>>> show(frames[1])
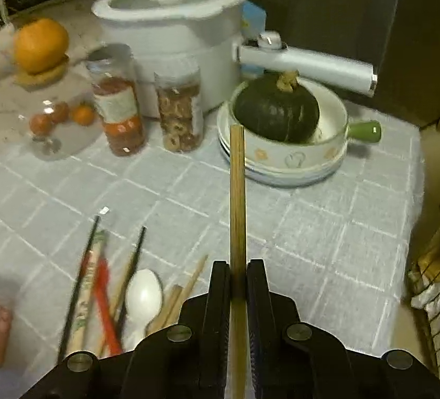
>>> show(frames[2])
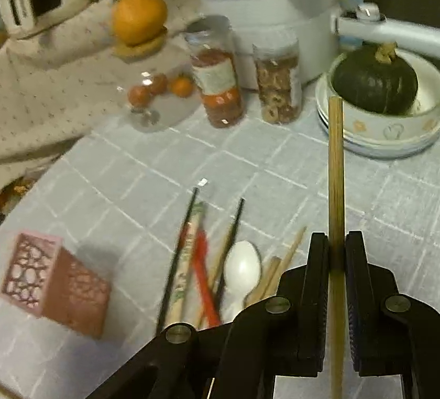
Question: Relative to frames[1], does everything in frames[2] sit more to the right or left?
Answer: right

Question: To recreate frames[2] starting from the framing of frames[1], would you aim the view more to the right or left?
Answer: left

